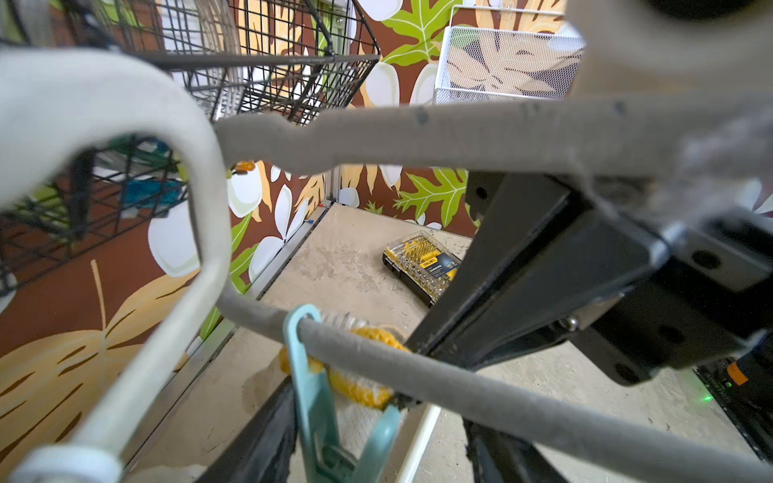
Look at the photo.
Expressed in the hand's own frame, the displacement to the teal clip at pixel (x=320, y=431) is 2.1 cm left, 0.4 cm down and 1.1 cm back.
